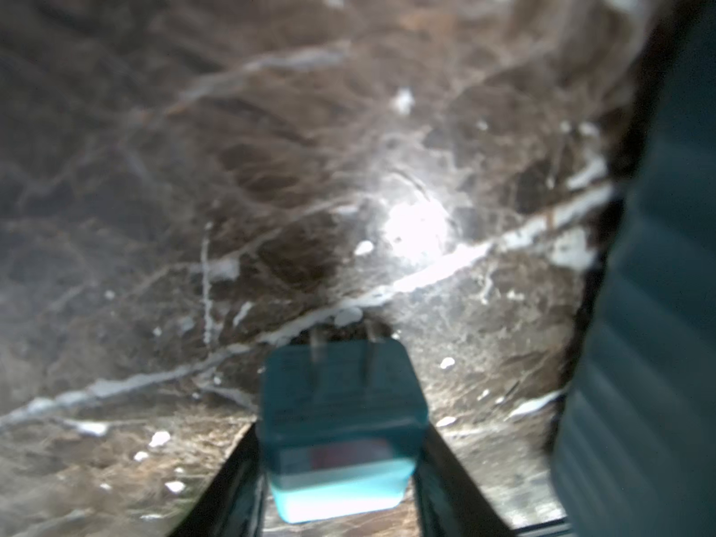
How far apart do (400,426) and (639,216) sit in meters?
0.07

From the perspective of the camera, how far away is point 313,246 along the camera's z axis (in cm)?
7.1

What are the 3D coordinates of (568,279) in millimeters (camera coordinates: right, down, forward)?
(62, 3, 93)

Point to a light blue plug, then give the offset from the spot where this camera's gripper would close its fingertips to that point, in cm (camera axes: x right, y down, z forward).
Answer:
[341,395], offset (0.2, -1.9, -2.1)

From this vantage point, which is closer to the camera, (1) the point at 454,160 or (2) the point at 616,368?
(1) the point at 454,160

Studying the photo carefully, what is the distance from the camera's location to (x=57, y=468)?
0.10 meters

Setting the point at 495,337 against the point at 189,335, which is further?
the point at 495,337

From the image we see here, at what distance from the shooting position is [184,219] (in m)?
0.06

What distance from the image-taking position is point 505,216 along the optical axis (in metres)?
0.08

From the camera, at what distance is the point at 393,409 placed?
0.07 metres

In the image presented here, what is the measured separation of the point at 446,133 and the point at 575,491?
138 mm

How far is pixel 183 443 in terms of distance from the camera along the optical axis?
0.10m

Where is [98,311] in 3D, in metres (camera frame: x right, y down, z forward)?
(-0.063, 0.010, 0.069)

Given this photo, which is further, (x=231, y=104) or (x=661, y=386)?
(x=661, y=386)

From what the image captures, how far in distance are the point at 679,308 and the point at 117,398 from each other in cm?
14.1

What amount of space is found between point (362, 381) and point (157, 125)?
69 mm

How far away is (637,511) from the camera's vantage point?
9.0 cm

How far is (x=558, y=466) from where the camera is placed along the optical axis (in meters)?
0.13
